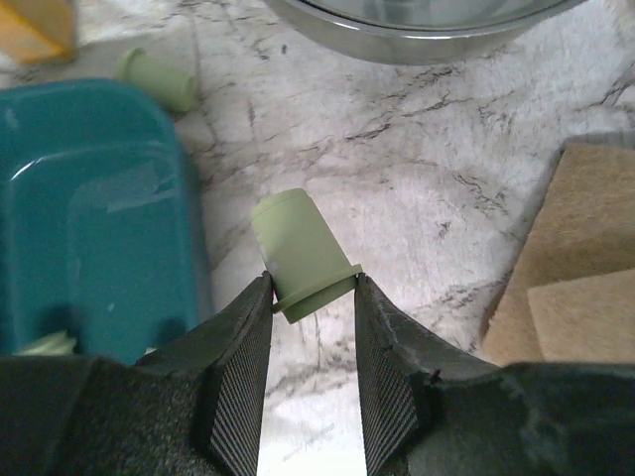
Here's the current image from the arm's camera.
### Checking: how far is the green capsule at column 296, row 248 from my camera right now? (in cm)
13.5cm

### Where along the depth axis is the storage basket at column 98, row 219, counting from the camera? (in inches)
10.3in

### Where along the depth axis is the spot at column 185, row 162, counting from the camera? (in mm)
215mm

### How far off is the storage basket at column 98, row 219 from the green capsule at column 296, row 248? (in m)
0.192m

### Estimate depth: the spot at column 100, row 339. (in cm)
25.7cm

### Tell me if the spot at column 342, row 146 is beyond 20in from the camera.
No

